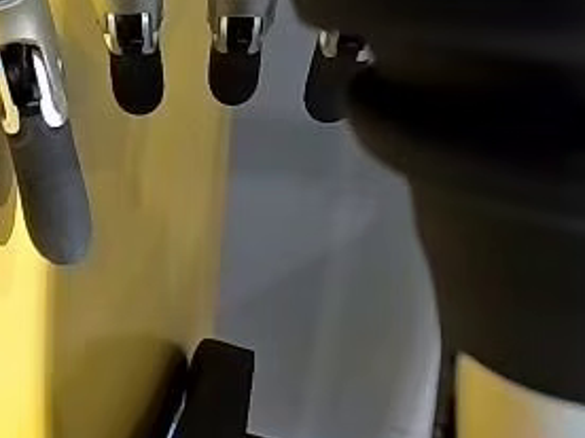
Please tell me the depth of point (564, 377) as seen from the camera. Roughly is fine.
6 centimeters.
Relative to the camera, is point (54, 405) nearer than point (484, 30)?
No.
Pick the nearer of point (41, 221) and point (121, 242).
Point (41, 221).
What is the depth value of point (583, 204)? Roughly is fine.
5 centimeters.
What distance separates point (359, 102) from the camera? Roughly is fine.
7 centimeters.
